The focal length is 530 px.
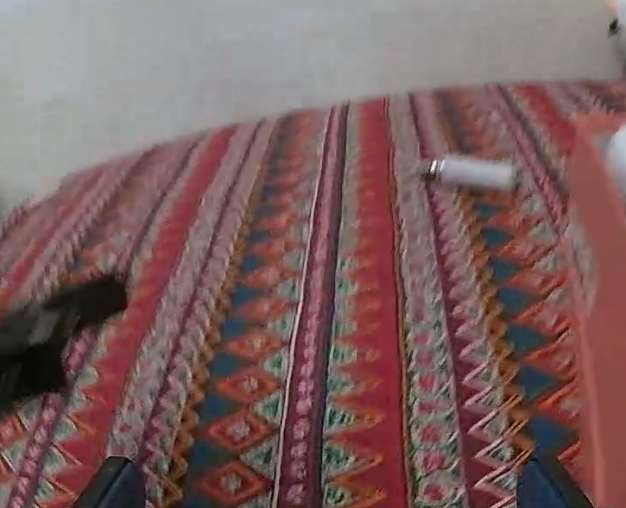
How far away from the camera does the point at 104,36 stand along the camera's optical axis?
0.84m

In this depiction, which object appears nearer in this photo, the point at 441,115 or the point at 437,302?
the point at 437,302

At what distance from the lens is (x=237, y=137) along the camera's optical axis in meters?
0.81

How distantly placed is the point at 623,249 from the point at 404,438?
179mm

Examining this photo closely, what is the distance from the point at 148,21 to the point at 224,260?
0.54 meters

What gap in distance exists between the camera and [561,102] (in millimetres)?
687

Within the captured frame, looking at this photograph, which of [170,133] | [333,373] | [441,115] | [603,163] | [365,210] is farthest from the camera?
[170,133]

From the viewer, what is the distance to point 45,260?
65.4 centimetres

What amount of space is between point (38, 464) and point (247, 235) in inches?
12.26

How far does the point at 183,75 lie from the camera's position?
0.88 metres

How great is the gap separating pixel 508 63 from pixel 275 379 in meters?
0.69

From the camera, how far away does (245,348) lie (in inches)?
16.77

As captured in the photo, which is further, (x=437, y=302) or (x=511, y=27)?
(x=511, y=27)

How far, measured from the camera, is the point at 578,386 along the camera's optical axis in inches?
12.51

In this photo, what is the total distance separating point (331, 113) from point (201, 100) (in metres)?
0.25

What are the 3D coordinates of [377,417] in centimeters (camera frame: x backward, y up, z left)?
(-34.2, -10.8, -4.3)

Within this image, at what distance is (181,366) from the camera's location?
0.43 m

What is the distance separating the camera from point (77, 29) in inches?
33.02

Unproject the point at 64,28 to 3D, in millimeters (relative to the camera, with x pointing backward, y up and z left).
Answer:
(-837, 424, 451)

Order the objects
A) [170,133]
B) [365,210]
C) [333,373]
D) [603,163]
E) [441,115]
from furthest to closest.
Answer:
1. [170,133]
2. [441,115]
3. [365,210]
4. [333,373]
5. [603,163]

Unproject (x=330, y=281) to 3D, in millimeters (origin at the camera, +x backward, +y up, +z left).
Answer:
(-471, -24, -15)

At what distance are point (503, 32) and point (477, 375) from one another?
0.66 metres

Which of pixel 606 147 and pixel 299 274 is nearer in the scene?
pixel 606 147
